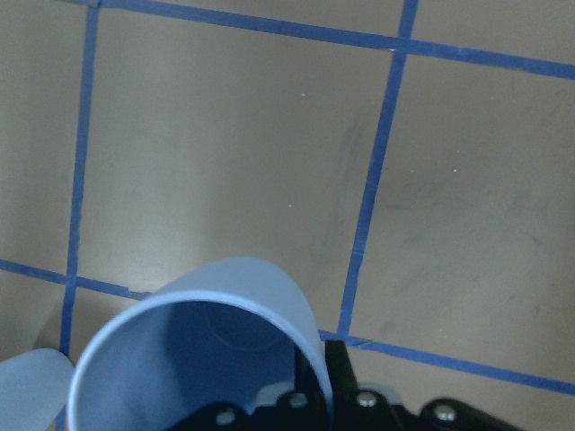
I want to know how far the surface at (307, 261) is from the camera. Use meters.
Approximately 0.343 meters.
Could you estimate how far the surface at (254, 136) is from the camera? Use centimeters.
Approximately 33.0 centimeters.
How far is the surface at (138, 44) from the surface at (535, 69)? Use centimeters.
Approximately 29.8 centimeters.
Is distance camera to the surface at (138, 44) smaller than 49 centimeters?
Yes.
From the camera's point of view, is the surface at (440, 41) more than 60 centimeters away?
No.
